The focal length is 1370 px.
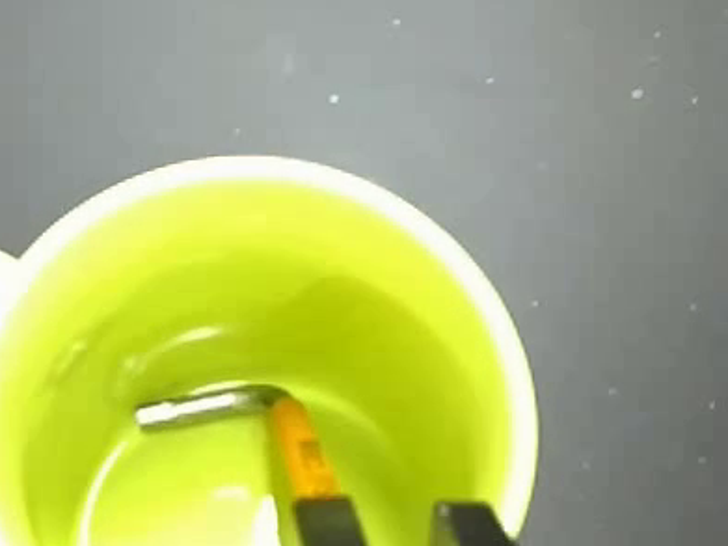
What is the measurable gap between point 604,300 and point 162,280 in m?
0.118

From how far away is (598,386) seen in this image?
0.309 meters

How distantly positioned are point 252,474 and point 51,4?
131 millimetres

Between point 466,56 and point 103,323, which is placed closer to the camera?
point 103,323

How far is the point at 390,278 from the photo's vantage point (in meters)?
0.225

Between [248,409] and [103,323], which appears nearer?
[103,323]

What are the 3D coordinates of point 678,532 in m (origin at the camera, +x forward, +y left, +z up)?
(0.297, -0.066, -0.055)

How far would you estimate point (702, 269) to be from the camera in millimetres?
322

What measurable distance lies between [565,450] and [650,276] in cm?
4.5

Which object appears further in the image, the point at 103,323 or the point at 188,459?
the point at 188,459

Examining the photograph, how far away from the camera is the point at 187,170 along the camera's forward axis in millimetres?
215

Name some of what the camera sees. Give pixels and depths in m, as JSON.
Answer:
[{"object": "silver strip", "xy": [202, 407], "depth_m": 0.291}]

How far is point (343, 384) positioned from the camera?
0.278m

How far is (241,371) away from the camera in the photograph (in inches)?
11.32

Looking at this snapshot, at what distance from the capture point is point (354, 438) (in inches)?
11.35

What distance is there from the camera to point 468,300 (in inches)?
8.17

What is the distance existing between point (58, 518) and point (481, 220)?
123mm

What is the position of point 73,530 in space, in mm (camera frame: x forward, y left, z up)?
(275, 60, -53)
